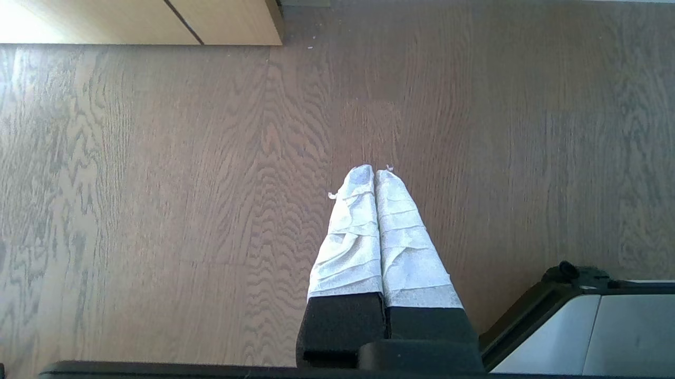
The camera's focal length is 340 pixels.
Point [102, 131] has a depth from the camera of 0.683 m.
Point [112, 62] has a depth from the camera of 0.697 m.
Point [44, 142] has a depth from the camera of 0.687 m.
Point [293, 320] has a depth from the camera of 0.623 m.
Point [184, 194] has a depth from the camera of 0.659 m.
